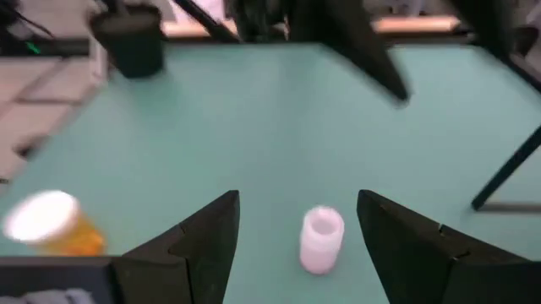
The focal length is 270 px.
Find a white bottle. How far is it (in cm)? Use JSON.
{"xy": [322, 239], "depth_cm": 20.2}
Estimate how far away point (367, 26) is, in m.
0.138
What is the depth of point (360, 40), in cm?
14.0
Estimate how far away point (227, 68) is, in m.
0.501
